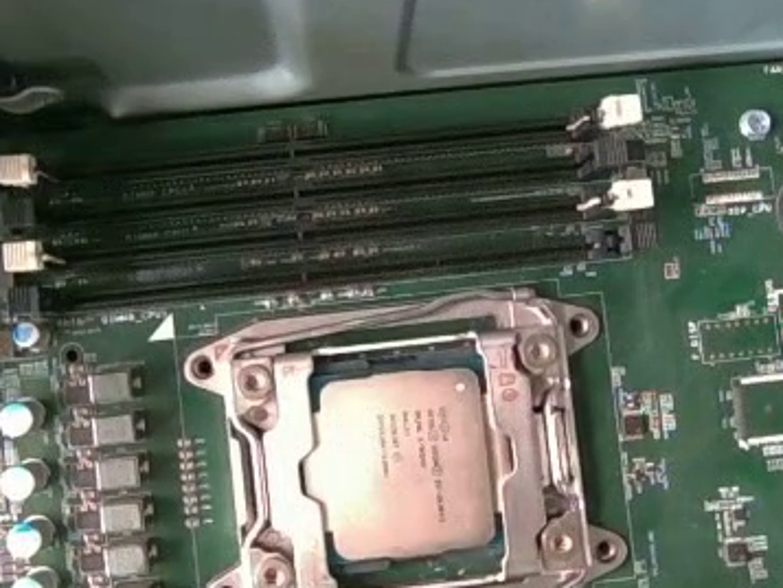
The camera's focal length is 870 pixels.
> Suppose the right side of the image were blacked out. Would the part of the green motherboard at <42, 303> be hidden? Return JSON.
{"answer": "no"}
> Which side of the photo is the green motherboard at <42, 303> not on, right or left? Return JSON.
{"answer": "right"}
